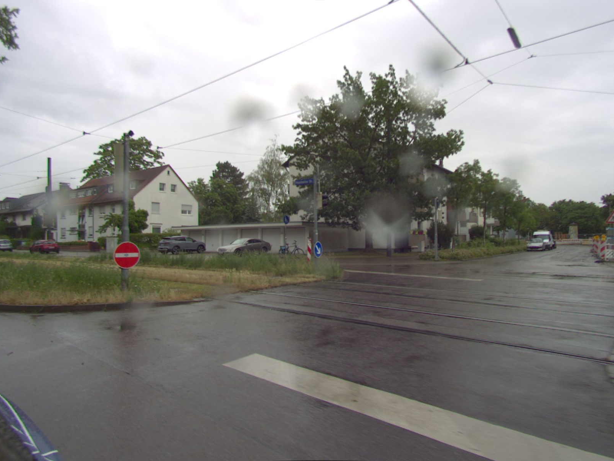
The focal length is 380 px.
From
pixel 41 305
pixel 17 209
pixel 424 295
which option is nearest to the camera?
pixel 41 305

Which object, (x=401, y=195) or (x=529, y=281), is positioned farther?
(x=401, y=195)

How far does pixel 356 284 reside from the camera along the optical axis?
472 inches

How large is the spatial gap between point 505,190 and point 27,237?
73.2 m

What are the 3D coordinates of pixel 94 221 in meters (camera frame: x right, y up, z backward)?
(-29.06, 1.20, -53.62)

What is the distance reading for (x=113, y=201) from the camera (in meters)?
49.4

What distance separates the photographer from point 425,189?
25747 mm

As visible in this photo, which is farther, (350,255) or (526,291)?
(350,255)

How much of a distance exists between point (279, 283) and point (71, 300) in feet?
18.0

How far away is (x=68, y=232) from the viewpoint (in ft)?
181

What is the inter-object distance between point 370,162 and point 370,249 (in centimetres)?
824

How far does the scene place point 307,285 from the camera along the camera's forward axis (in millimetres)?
11908

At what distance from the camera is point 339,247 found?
34285 millimetres

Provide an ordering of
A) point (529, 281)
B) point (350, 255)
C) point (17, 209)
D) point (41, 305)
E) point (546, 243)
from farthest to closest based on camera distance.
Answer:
point (17, 209) → point (546, 243) → point (350, 255) → point (529, 281) → point (41, 305)

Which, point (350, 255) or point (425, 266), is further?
point (350, 255)

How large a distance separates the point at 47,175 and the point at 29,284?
48561 millimetres

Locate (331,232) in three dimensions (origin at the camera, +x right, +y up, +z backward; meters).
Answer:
(2.19, -0.17, -33.40)

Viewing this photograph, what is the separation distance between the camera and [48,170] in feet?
163

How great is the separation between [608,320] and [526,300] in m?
18.3

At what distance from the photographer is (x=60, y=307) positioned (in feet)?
25.6

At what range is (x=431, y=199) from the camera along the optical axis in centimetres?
2579

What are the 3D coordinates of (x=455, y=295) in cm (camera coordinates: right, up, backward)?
(366, -154, -926)

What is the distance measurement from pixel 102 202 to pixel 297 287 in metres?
48.7
